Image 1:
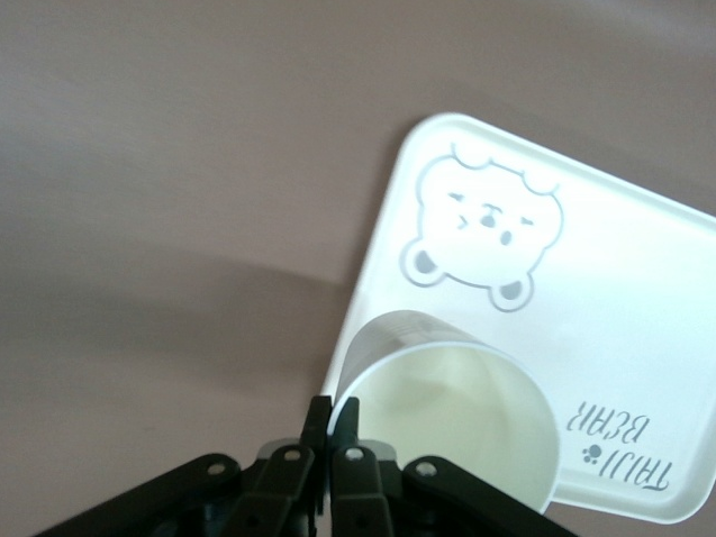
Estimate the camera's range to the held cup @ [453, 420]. roughly 211 millimetres
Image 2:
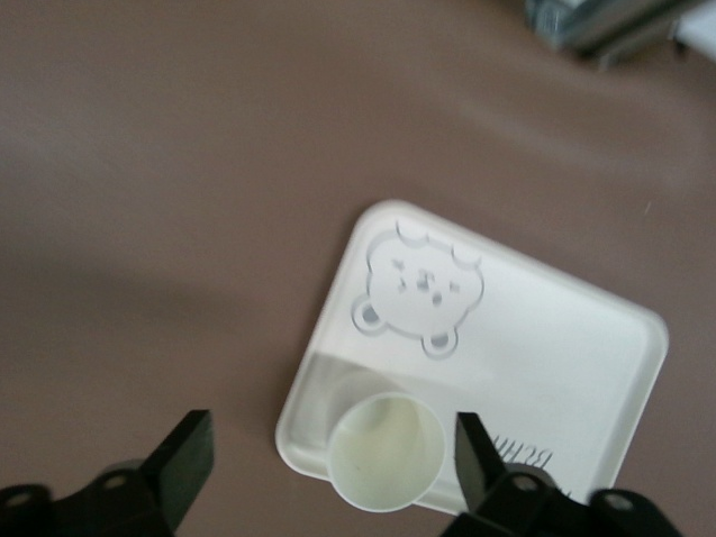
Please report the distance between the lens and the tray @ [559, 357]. roughly 378 millimetres
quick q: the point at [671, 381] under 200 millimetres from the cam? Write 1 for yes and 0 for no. 0
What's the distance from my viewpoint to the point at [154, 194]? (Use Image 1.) roughly 243 millimetres
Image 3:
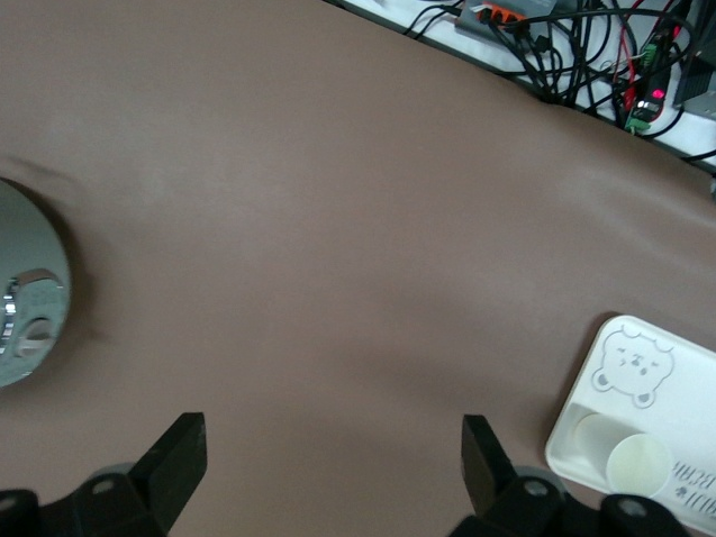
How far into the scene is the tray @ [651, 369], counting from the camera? roughly 554 millimetres
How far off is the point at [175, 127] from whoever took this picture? roughly 500 millimetres
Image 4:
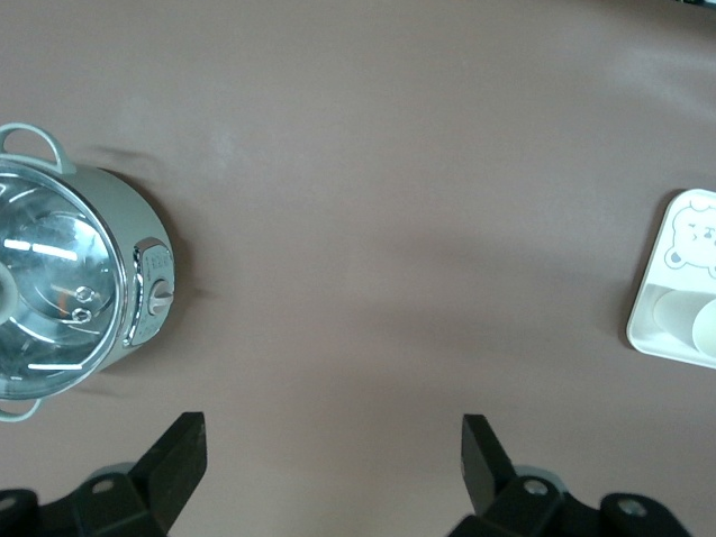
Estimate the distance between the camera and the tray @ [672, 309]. roughly 536 millimetres
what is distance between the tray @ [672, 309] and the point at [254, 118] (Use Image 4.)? roughly 572 millimetres
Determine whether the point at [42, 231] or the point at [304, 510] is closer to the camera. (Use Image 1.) the point at [304, 510]
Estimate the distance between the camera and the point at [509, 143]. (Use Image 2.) roughly 358 millimetres
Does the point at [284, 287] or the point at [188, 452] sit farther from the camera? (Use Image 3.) the point at [284, 287]
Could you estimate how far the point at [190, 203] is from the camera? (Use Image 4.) roughly 552 millimetres
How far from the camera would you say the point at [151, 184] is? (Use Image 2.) roughly 307 millimetres
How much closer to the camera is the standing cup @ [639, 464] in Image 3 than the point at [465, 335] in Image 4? 115 millimetres
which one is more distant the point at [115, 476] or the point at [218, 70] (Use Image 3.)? the point at [218, 70]
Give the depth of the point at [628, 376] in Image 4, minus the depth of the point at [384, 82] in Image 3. 79 millimetres
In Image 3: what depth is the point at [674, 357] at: roughly 556 millimetres
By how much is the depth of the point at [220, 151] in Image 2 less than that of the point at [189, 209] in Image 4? 238 millimetres
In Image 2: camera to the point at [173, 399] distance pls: roughly 321 millimetres
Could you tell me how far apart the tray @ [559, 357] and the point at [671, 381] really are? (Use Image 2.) roughly 129 millimetres
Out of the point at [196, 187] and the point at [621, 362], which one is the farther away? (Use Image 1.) the point at [621, 362]
